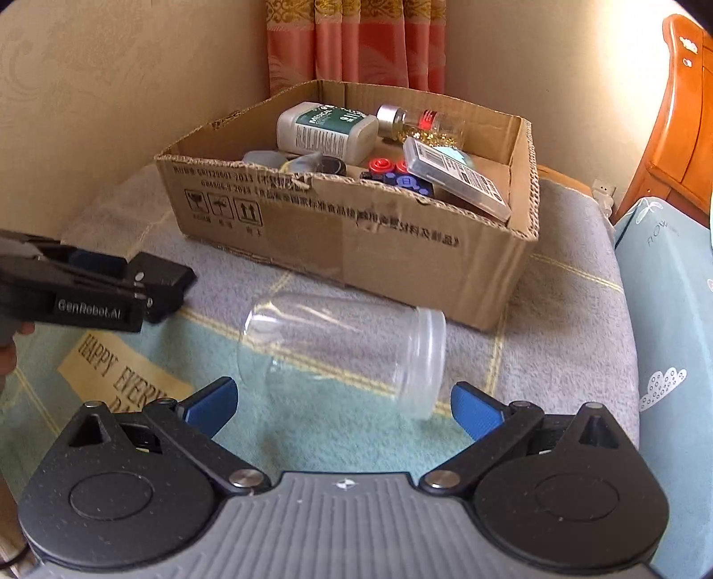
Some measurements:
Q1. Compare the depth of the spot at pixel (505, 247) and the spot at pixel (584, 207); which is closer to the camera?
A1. The spot at pixel (505, 247).

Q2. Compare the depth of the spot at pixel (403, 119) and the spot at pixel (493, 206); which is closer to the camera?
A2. The spot at pixel (493, 206).

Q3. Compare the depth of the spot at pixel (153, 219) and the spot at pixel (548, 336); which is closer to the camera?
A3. The spot at pixel (548, 336).

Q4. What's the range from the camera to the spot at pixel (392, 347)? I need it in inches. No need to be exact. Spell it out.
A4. Seven inches.

